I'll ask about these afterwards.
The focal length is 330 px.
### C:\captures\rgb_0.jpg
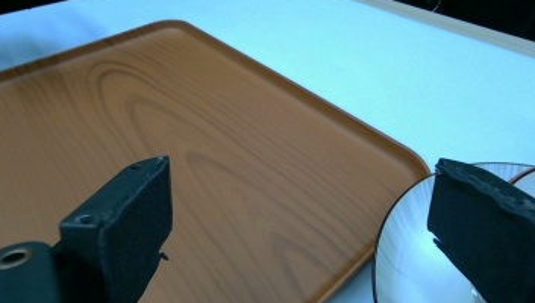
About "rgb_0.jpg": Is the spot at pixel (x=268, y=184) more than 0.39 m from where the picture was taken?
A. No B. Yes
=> A. No
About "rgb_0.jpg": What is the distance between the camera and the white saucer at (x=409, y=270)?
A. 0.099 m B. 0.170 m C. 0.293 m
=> B. 0.170 m
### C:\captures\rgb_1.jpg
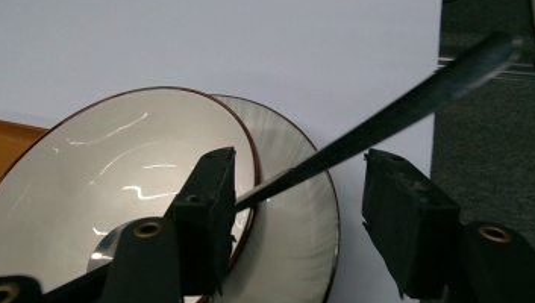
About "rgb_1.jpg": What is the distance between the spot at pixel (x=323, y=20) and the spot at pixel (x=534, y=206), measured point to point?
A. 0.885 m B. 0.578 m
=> A. 0.885 m
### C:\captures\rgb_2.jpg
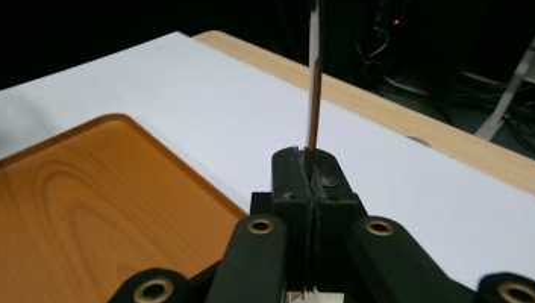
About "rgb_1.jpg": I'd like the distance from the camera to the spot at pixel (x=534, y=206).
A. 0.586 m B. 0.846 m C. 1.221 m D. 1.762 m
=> B. 0.846 m
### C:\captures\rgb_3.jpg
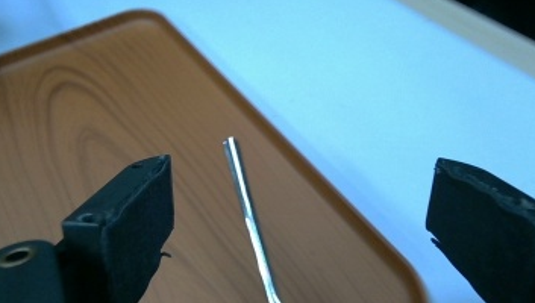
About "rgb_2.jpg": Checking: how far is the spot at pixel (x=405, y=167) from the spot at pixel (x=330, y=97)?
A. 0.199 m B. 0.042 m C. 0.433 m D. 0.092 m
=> A. 0.199 m
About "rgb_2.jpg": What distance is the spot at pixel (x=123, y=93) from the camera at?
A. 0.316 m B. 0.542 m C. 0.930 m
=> B. 0.542 m
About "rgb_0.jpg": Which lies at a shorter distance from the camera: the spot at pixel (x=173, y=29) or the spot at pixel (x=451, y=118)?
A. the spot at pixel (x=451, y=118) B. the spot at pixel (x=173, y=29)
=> A. the spot at pixel (x=451, y=118)
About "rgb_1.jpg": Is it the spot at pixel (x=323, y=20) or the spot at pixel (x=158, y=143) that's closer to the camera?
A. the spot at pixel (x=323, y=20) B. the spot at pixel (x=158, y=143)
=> B. the spot at pixel (x=158, y=143)
